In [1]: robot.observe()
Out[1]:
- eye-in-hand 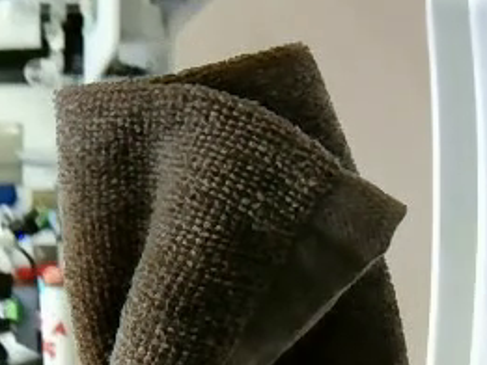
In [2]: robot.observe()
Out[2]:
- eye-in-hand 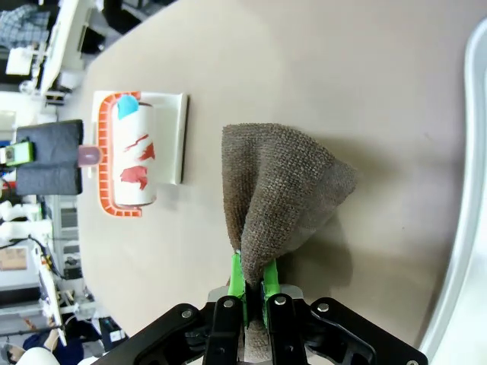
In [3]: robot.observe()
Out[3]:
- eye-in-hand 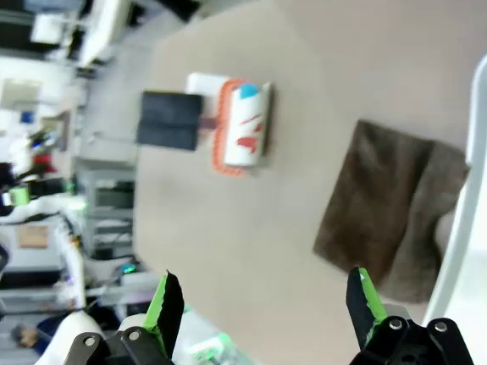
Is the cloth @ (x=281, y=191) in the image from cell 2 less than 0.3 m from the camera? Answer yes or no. Yes.
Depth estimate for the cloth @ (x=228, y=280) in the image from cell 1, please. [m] 0.12 m.
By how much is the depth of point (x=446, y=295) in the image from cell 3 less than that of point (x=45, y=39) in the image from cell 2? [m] 2.11 m.
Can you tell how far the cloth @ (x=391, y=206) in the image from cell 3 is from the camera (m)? 0.28 m.
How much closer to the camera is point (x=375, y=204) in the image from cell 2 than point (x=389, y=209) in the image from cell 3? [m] 0.11 m.
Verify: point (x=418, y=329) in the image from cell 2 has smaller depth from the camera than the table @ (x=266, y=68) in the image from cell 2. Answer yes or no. Yes.
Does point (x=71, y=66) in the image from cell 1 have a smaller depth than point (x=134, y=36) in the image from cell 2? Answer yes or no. No.
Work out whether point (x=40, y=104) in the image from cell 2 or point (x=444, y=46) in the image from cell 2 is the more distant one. Point (x=40, y=104) in the image from cell 2.
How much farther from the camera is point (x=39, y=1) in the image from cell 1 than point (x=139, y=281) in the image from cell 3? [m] 2.78 m.
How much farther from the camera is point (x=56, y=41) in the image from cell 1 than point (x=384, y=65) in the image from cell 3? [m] 4.67 m.
